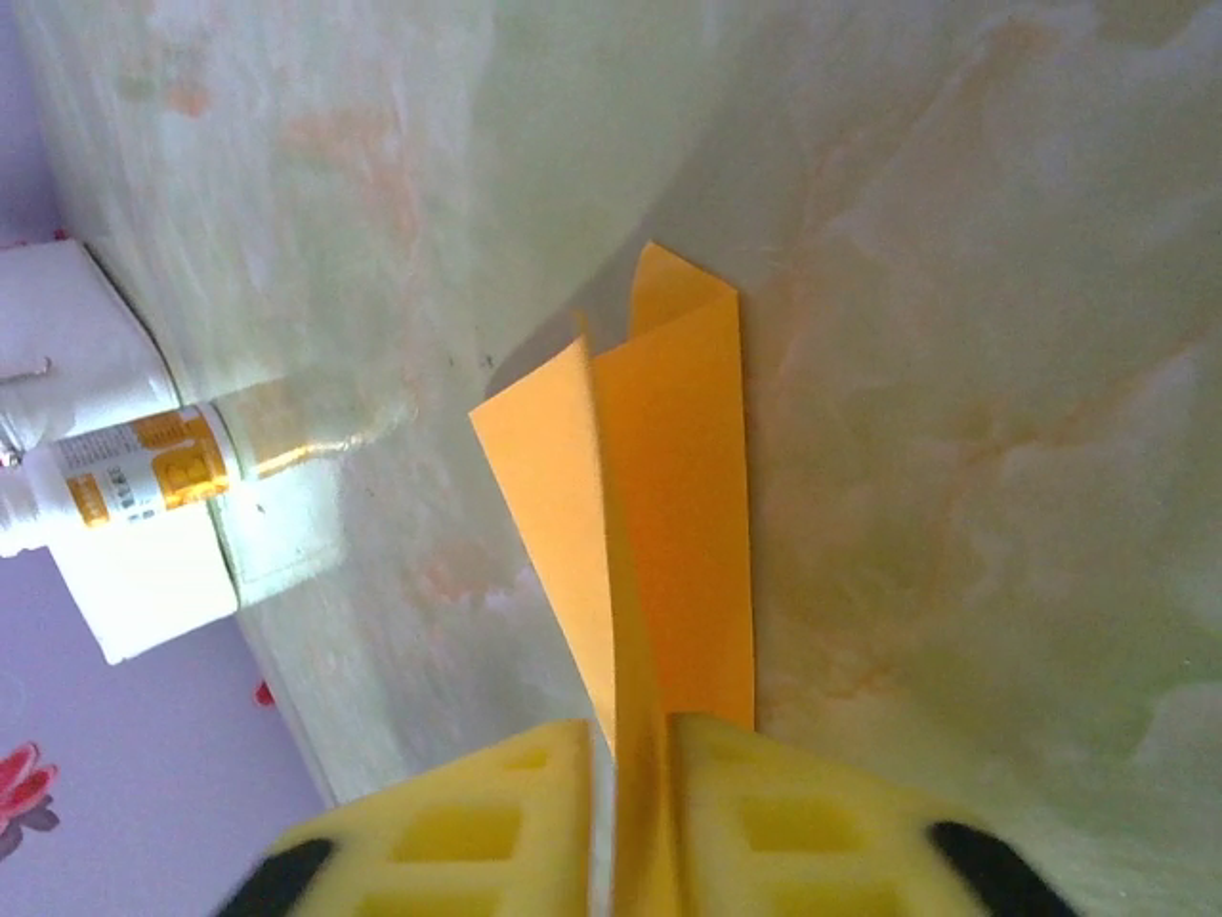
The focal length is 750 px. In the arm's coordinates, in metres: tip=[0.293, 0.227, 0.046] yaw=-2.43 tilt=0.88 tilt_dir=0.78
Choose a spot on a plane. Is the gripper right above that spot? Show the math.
Plane: at (669, 480)
Spot straight below the gripper: (803, 630)
Error right in the image: about -0.018 m
Error up in the image: about 0.022 m
Image right, in the arm's axes = (cos(yaw), sin(yaw)) = (cos(-2.43), sin(-2.43)) = (-0.757, -0.653)
Image up, in the arm's axes = (-sin(yaw), cos(yaw)) = (0.653, -0.757)
Move = error right * image right + error up * image up = -0.018 * (-0.757, -0.653) + 0.022 * (0.653, -0.757) = (0.028, -0.005) m
Target = tip + move = (0.293, 0.227) + (0.028, -0.005) = (0.321, 0.222) m
Length of the move = sqrt(0.028^2 + (-0.005)^2) = 0.028 m
Lined up (within 0.02 m)? 0.028 >= 0.02, so no
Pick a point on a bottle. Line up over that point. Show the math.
Bottle: at (134, 469)
Spot straight below the gripper: (803, 630)
Error right in the image: about -0.345 m
Error up in the image: about -0.089 m (as if seen from straight overhead; perspective puts the point's pixel above the landing spot)
Image right, in the arm's axes = (cos(yaw), sin(yaw)) = (cos(-2.43), sin(-2.43)) = (-0.757, -0.653)
Image up, in the arm's axes = (-sin(yaw), cos(yaw)) = (0.653, -0.757)
Move = error right * image right + error up * image up = -0.345 * (-0.757, -0.653) + (-0.089) * (0.653, -0.757) = (0.203, 0.293) m
Target = tip + move = (0.293, 0.227) + (0.203, 0.293) = (0.496, 0.520) m
Length of the move = sqrt(0.203^2 + 0.293^2) = 0.356 m
Lined up already (within 0.02 m)? 0.356 >= 0.02, so no
